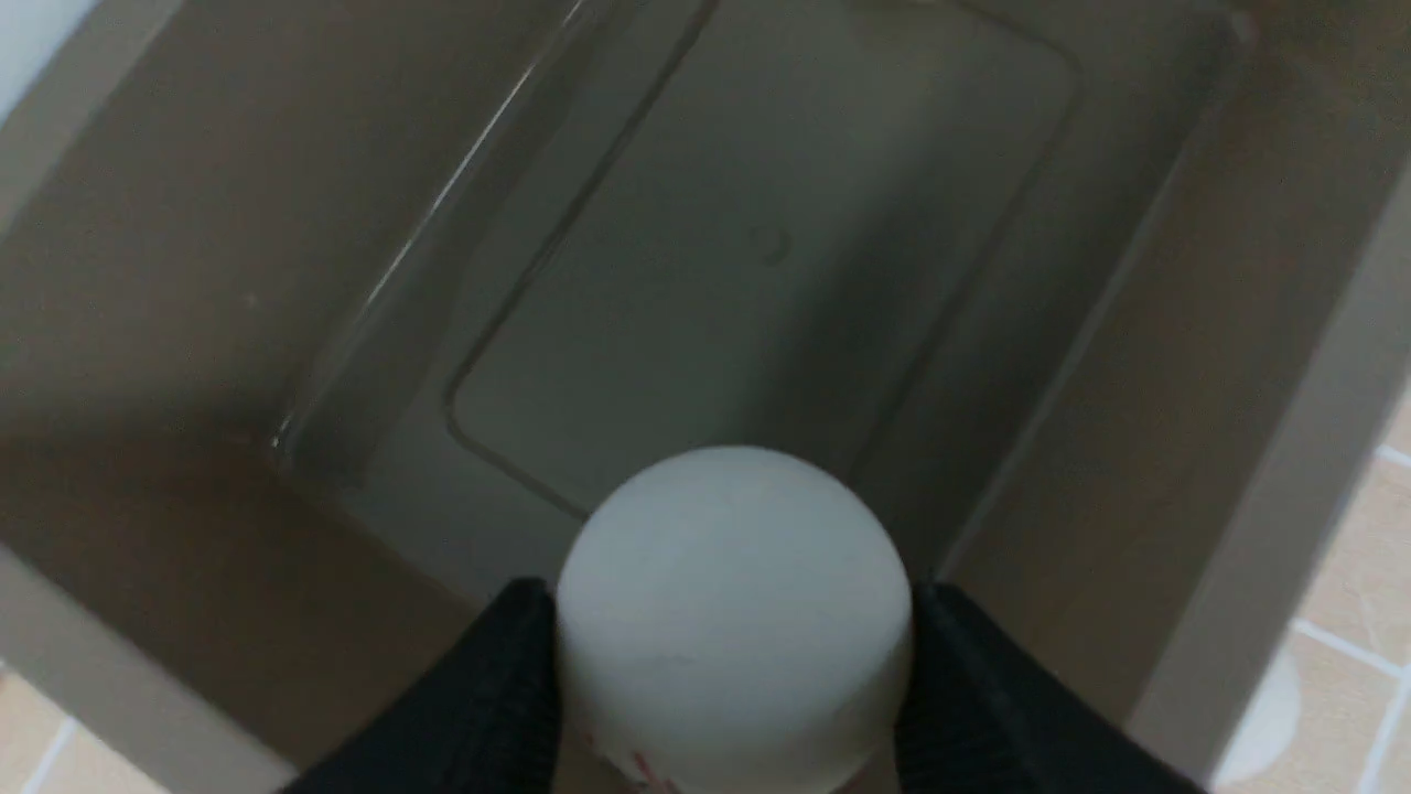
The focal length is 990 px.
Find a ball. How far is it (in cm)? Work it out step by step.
Position in the image: (736, 591)
Edges: (559, 620), (909, 620)
Apparent size = 909 − 559 = 350 px
Actual size ≈ 3.6 cm
Depth = focal length × actual size ÷ apparent size = 990 × 3.6 ÷ 350 = 10.2 cm
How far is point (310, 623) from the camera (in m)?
0.21
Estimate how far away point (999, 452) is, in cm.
24.9
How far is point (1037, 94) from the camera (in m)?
0.27
